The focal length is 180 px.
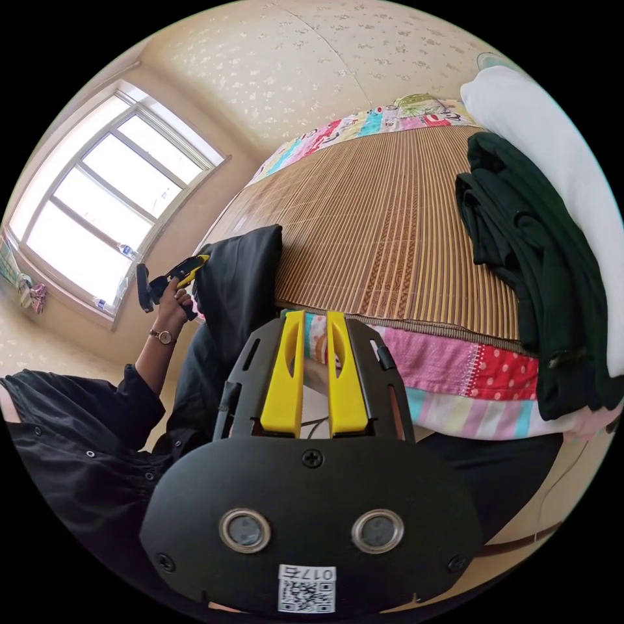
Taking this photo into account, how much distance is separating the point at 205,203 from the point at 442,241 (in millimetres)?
1987

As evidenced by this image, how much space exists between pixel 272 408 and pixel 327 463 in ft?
0.096

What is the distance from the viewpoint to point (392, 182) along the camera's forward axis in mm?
369

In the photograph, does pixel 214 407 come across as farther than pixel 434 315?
Yes

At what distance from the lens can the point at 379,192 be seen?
378mm

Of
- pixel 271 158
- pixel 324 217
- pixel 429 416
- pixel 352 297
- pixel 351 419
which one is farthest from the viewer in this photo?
pixel 271 158

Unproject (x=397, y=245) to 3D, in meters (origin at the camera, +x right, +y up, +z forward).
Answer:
(0.150, 0.129, 0.286)

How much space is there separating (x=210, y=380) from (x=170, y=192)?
205.4cm

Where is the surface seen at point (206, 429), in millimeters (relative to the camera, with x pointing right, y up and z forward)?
(-252, -263, 338)

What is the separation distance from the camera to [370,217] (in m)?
0.356

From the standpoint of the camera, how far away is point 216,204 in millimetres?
1468

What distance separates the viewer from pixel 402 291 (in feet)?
0.811

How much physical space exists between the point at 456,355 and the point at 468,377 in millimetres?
33

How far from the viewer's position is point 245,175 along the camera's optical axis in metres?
1.575

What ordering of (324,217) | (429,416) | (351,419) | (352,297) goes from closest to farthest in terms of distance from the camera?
(351,419) < (429,416) < (352,297) < (324,217)

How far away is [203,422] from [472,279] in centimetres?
59.7

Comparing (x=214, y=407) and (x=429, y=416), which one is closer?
(x=429, y=416)

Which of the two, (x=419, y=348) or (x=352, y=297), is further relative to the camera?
(x=352, y=297)

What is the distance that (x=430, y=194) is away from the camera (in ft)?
0.949

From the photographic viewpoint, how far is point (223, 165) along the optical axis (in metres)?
1.387

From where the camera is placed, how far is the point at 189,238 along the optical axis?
137.5cm

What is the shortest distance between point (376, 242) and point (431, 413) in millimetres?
302

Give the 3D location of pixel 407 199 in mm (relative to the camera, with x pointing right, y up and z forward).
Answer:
(208, 260, 317)
